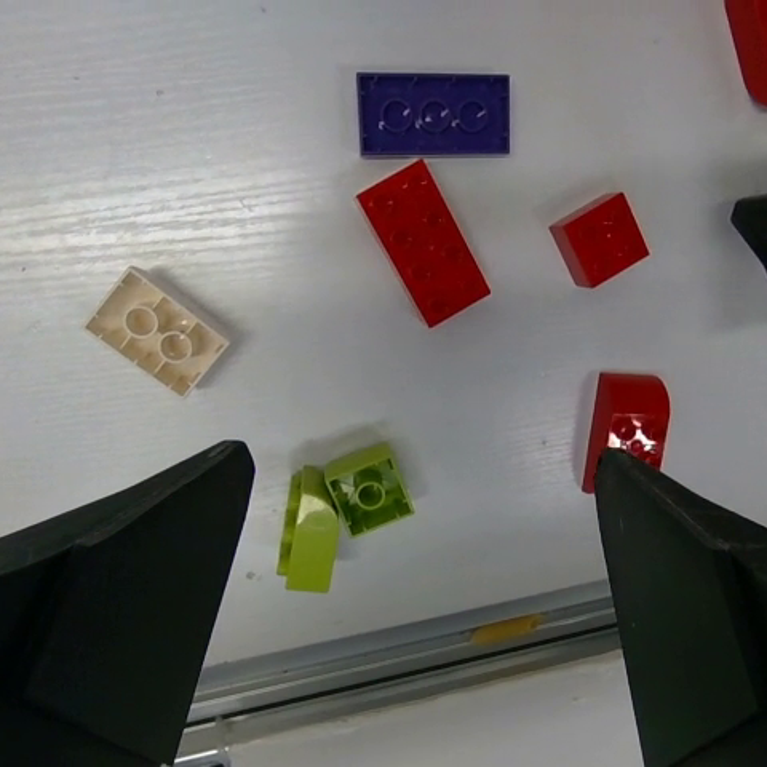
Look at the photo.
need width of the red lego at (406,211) About 3.1 cm.
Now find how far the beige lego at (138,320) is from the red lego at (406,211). About 11.6 cm.
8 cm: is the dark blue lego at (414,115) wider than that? No.
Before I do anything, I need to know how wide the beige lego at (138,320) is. About 3.0 cm.
